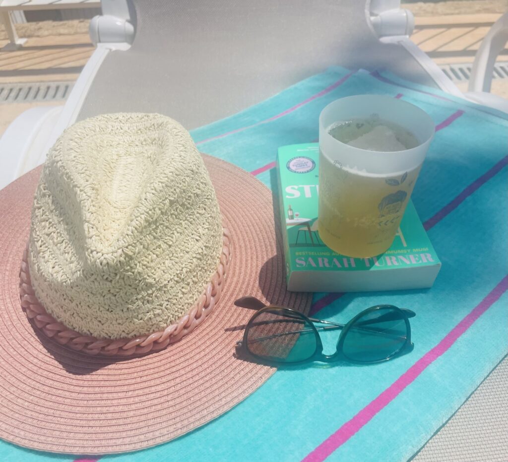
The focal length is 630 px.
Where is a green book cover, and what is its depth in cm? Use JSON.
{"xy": [333, 265], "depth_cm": 54.2}
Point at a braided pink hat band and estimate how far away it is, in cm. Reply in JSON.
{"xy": [132, 342], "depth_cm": 48.0}
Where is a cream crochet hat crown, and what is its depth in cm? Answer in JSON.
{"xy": [124, 227], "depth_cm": 44.6}
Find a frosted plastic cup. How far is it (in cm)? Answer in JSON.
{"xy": [366, 175], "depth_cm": 47.8}
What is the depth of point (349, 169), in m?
0.482
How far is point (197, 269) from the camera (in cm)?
49.9
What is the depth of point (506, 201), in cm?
65.2
